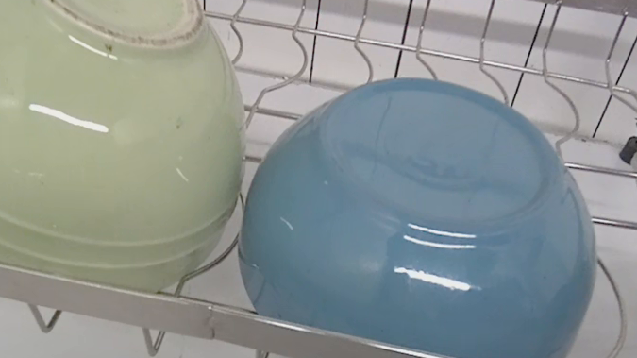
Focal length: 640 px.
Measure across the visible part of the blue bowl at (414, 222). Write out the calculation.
True size ≈ 9.9 cm
Edge pixels: (254, 178), (594, 251)
Size in pixels = √((594 - 254)² + (251 - 178)²) = 348 px
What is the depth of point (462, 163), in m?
0.179
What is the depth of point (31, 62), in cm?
15.2
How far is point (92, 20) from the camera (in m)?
0.162
